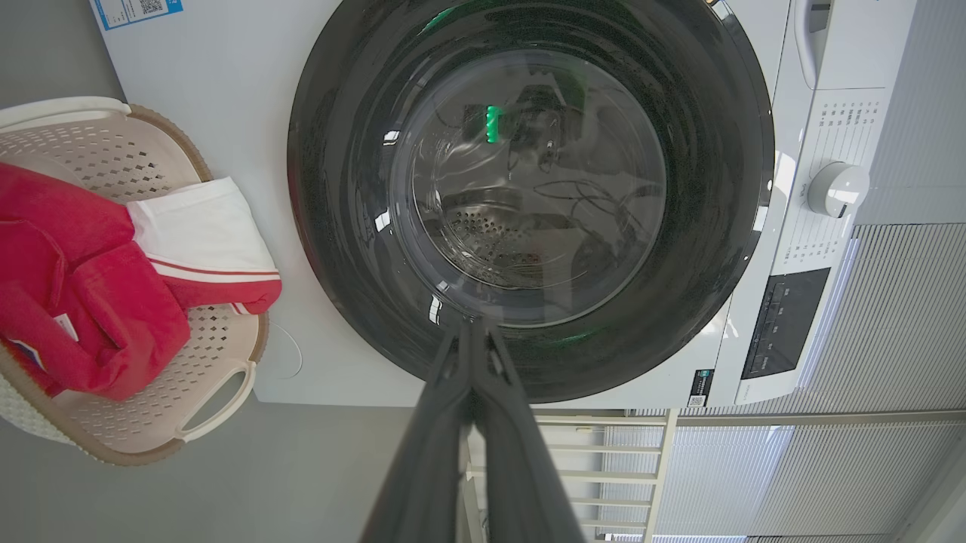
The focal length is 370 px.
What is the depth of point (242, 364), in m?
0.409
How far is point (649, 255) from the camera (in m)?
0.383
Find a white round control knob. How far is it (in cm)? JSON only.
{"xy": [840, 183], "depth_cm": 31.7}
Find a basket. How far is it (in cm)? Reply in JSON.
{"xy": [95, 142], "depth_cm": 30.8}
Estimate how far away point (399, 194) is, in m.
0.414
